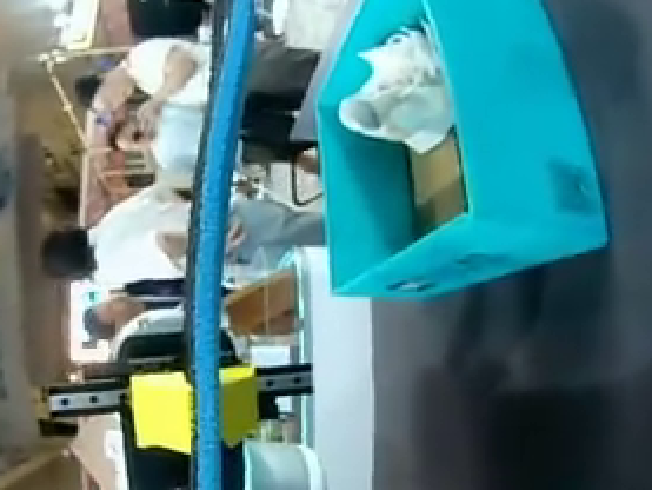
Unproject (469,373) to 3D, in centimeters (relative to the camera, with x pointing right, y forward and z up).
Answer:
(17.8, 57.2, -14.6)

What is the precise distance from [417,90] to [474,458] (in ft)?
1.37

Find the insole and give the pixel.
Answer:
(213, 243)

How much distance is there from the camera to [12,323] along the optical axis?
19.120 ft

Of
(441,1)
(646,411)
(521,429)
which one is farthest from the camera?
(521,429)

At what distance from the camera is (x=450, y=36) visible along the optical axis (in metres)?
0.37

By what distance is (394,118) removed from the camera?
1.865 feet

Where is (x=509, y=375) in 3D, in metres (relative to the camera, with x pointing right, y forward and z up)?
(0.200, 0.492, -0.127)

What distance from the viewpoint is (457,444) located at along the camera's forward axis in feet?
1.89

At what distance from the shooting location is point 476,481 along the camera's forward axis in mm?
521

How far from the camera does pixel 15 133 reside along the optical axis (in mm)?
5522

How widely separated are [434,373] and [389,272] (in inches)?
9.05

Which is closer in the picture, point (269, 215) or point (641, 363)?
point (641, 363)

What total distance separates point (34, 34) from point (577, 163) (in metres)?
6.64

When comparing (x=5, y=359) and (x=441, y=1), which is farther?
(x=5, y=359)

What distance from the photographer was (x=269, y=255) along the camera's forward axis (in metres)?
1.68

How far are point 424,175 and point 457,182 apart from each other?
96mm

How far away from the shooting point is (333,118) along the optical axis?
720mm
